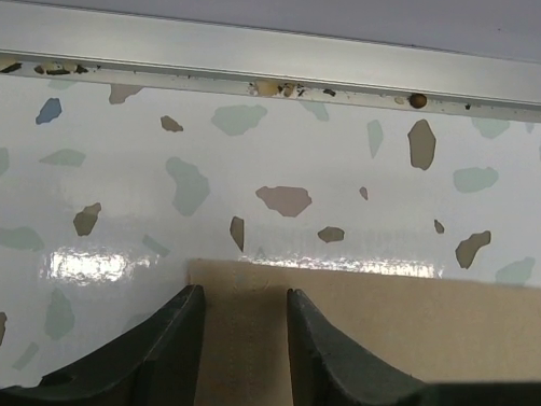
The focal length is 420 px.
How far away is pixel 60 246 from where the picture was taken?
146mm

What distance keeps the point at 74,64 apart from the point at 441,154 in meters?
0.15

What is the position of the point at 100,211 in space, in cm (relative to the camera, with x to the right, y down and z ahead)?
(-6.1, 0.3, 15.0)

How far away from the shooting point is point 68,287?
0.14 m

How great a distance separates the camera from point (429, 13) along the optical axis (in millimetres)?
176

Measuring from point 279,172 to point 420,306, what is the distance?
0.08m

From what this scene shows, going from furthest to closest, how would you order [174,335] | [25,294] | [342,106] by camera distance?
1. [342,106]
2. [25,294]
3. [174,335]

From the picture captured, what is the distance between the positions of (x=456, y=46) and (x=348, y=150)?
82mm

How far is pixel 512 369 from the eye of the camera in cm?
16.9

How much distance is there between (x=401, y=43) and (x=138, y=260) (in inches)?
5.91

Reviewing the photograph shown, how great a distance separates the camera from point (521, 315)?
0.17 metres

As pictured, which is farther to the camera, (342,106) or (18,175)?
(342,106)

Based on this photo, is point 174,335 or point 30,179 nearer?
point 174,335

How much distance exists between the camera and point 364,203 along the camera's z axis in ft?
0.55

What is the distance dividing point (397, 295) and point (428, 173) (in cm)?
5.1

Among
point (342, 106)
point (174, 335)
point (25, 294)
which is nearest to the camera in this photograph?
point (174, 335)

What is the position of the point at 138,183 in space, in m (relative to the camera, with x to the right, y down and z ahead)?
(-0.048, -0.007, 0.153)

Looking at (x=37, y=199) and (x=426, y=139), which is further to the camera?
(x=426, y=139)

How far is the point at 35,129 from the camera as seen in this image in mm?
149

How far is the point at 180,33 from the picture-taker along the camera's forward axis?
17.8 cm

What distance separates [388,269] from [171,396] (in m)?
0.10

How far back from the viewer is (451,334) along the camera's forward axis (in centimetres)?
16.6

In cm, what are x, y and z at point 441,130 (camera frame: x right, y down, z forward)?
(7.1, -3.0, 17.5)
